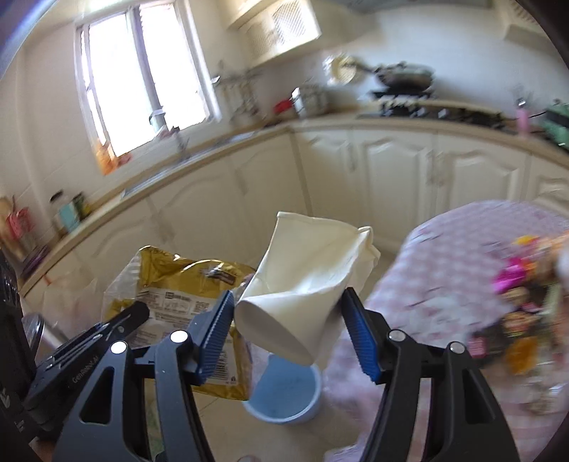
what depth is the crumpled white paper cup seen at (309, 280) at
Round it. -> about 12 cm
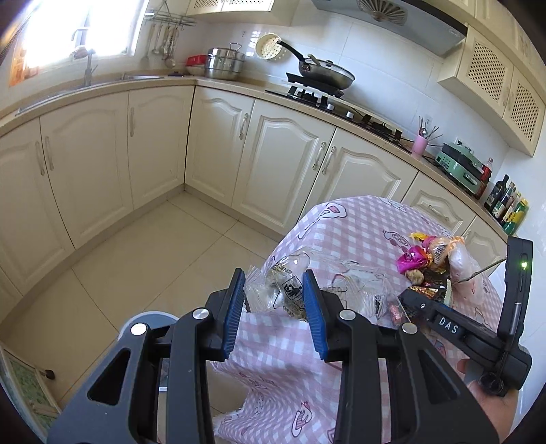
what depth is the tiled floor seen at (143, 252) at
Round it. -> about 95 cm
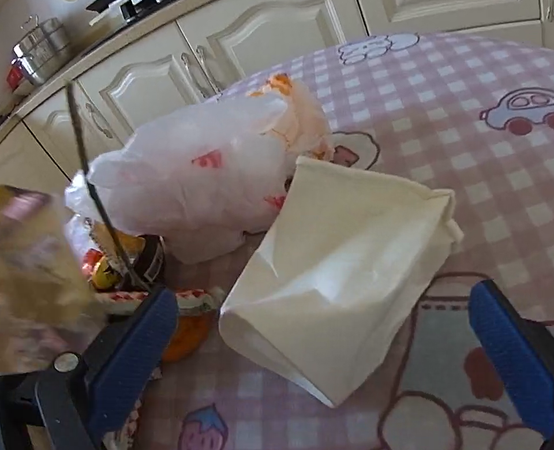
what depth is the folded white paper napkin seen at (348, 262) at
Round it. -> about 12 cm
